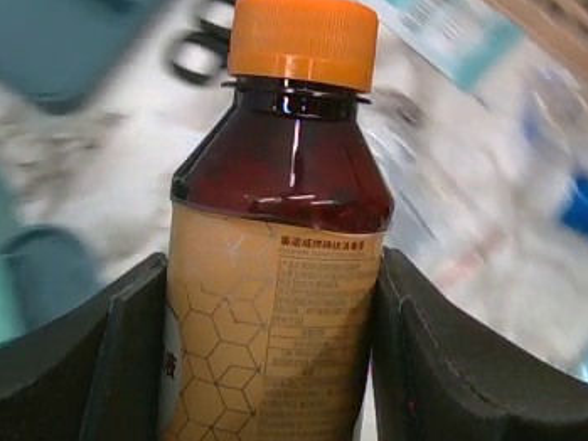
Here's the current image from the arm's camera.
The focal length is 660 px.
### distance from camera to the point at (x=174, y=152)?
Around 13.8 in.

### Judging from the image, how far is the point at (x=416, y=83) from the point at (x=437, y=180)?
Around 2.4 in.

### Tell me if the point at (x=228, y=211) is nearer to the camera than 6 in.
Yes.

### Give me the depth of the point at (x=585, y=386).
Around 2.9 in.

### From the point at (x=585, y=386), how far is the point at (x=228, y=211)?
Around 2.4 in.

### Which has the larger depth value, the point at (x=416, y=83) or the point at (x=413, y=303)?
The point at (x=416, y=83).

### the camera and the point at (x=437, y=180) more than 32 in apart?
No.

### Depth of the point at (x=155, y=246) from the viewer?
Around 13.3 in.

